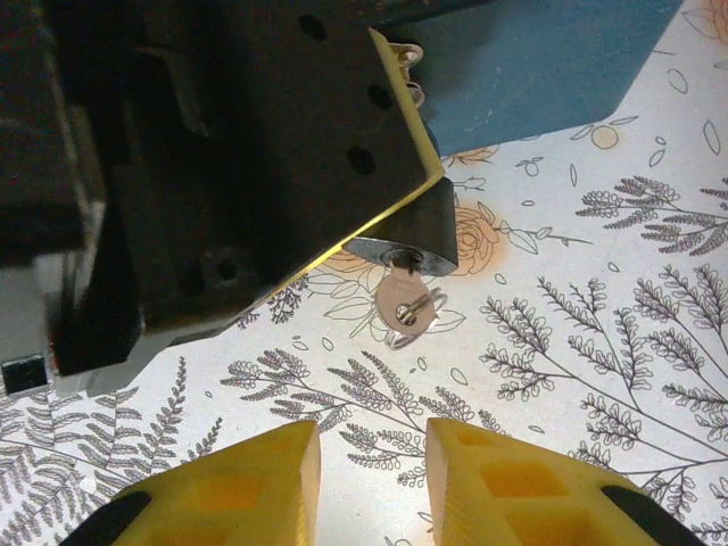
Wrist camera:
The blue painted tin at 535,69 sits 12.3 cm from the camera.
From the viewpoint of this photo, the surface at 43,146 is 3.0 cm away.
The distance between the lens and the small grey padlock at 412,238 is 10.8 cm.
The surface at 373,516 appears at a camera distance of 14.6 cm.
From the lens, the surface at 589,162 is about 16.0 cm away.
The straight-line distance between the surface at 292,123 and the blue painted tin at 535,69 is 8.5 cm.
